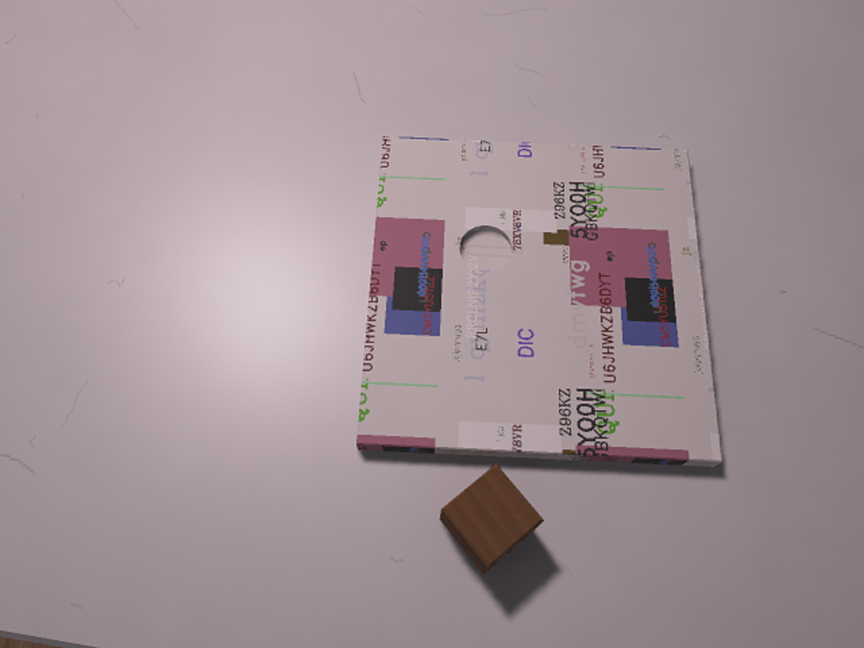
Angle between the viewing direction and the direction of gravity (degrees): 23
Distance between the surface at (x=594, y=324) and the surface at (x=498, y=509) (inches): 3.3
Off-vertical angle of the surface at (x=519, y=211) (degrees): 90
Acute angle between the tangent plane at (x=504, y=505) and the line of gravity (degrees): 90
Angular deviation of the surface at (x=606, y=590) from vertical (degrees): 90
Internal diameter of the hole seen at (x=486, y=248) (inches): 0.8
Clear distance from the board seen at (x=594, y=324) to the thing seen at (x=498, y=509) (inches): 0.3
